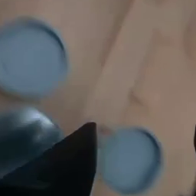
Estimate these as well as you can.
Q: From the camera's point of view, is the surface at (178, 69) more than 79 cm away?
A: no
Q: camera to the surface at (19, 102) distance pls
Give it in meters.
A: Somewhere near 0.277 m.
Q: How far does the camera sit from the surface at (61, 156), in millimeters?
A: It's 73 mm away.
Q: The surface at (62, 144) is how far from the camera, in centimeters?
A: It's 8.3 cm away.
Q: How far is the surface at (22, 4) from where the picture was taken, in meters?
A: About 0.284 m.
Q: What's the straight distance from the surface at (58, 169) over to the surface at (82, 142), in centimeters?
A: About 1.9 cm apart.
